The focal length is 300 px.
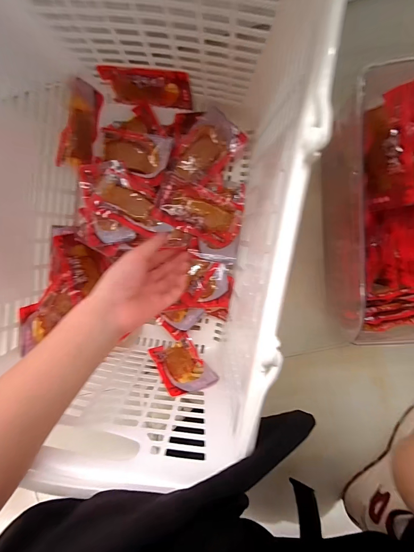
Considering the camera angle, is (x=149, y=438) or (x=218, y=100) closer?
(x=149, y=438)

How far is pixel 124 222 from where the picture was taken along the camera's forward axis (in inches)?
15.79

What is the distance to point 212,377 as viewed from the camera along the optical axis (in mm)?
385

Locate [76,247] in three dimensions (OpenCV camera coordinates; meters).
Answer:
(-0.182, -0.040, 0.416)

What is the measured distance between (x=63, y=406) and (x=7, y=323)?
0.148 metres

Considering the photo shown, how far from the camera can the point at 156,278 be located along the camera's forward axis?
1.235 feet

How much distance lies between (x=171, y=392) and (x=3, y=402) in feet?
0.601

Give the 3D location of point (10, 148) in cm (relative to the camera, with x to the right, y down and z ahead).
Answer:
(-20.7, -13.5, 31.5)

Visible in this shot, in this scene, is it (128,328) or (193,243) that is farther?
(193,243)

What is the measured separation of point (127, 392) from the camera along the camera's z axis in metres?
0.356

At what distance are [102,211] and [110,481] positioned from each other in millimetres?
301

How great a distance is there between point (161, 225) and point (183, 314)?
0.138 metres

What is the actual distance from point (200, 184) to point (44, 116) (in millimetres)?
198

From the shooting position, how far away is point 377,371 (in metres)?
0.449

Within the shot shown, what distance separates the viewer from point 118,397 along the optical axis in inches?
13.59

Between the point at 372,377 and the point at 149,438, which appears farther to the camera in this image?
the point at 372,377

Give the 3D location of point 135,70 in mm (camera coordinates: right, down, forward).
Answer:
(-86, -248, 360)

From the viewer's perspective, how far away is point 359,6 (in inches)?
15.95

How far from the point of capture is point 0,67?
0.287 m

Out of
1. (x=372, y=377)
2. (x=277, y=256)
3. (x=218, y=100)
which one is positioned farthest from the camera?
(x=372, y=377)

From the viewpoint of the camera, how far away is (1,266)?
13.05 inches

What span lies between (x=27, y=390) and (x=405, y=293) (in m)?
0.418

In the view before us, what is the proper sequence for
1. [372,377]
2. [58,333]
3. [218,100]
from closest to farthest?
[58,333] → [218,100] → [372,377]
